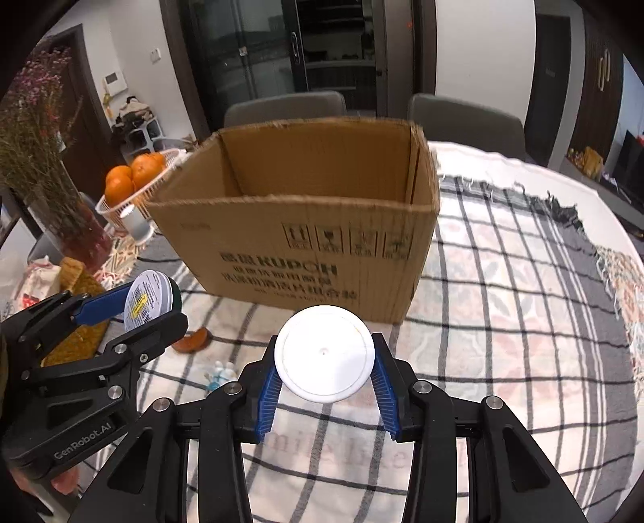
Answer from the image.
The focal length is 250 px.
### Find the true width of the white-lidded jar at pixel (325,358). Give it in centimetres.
3.9

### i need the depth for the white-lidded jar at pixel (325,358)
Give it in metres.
0.090

